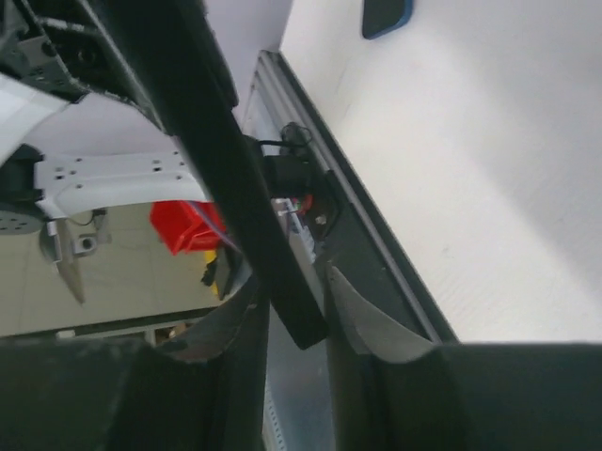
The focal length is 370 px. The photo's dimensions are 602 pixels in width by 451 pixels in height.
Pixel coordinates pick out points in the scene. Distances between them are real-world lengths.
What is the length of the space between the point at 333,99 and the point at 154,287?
2783 mm

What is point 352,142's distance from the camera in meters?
0.452

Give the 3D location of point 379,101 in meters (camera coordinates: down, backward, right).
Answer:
(-0.142, -0.402, 0.085)

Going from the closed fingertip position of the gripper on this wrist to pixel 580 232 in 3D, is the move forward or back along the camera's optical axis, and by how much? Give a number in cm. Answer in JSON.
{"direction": "forward", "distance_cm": 8.5}

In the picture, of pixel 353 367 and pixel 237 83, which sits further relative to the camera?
pixel 237 83

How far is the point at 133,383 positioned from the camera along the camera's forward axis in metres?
0.035

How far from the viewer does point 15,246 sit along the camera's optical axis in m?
2.636

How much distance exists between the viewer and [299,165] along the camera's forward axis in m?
0.521

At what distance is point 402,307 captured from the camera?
38.6cm

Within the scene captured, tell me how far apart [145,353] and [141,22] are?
5.3 centimetres

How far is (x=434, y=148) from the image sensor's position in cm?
33.8

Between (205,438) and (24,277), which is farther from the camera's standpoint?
(24,277)

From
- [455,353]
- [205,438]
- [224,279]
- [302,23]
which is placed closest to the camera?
[455,353]

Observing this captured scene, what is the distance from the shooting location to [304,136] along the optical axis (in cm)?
54.8

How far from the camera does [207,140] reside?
0.244 ft

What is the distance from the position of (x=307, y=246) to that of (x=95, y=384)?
21.03 inches

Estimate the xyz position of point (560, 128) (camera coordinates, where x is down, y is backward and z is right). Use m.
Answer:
(-0.068, -0.242, 0.172)

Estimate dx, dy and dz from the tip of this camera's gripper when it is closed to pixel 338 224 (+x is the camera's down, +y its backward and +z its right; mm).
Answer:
(-26, -335, 49)

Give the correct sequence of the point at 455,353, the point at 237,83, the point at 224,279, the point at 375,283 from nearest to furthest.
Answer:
the point at 455,353 → the point at 375,283 → the point at 237,83 → the point at 224,279

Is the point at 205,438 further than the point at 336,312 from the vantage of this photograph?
No

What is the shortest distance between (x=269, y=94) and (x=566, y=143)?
52.7cm

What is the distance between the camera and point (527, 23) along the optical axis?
0.257 meters

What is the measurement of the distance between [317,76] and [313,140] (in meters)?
0.089

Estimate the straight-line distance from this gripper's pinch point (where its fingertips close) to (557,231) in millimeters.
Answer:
201

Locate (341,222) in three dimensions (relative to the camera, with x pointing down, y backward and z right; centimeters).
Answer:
(-1.1, -47.7, 5.2)

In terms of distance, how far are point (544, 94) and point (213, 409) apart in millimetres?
290

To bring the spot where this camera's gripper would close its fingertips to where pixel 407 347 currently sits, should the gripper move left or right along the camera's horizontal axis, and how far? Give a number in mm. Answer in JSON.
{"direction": "right", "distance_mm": 22}
